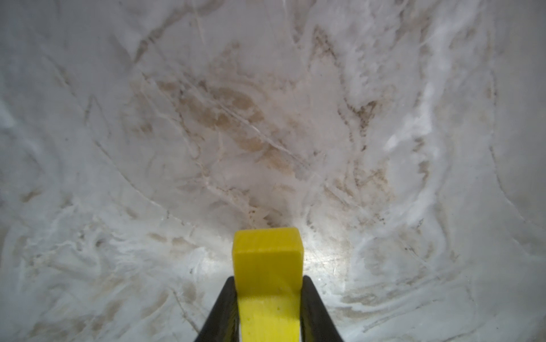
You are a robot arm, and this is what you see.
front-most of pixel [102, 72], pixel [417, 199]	pixel [102, 72]
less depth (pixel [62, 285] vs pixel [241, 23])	pixel [241, 23]
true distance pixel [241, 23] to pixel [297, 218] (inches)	3.6
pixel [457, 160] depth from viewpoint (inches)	4.0
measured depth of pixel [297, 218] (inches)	4.3
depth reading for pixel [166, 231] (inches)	4.2
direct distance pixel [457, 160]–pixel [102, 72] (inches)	7.0
